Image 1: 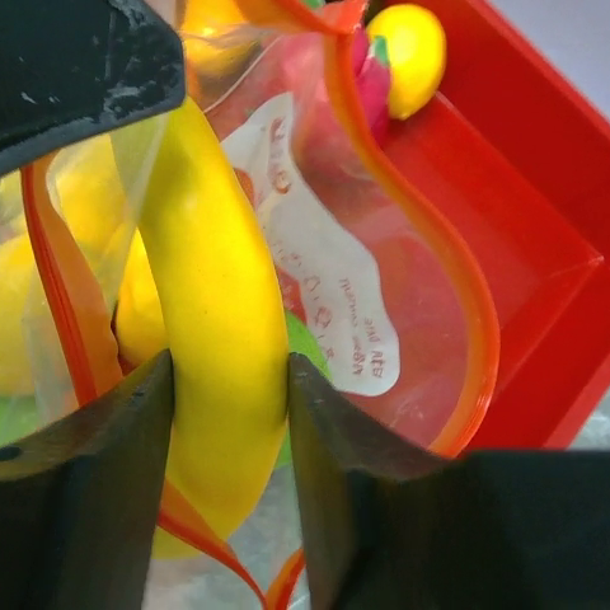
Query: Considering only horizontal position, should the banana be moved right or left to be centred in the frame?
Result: right
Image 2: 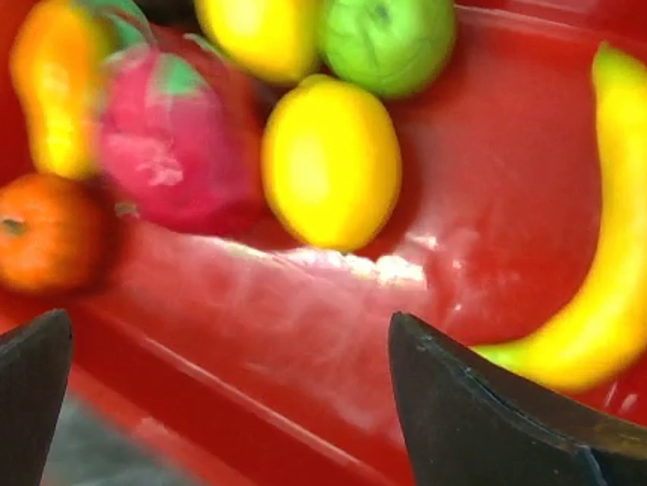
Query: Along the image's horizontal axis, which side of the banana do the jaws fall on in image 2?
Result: left
